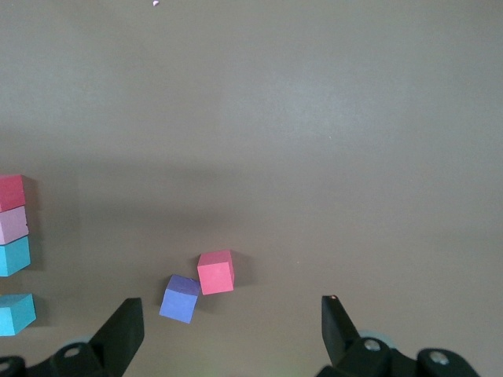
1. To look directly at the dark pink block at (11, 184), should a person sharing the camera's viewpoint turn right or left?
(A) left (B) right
A
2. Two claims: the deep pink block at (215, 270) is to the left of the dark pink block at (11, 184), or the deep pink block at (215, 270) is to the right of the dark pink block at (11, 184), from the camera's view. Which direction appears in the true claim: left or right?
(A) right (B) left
A
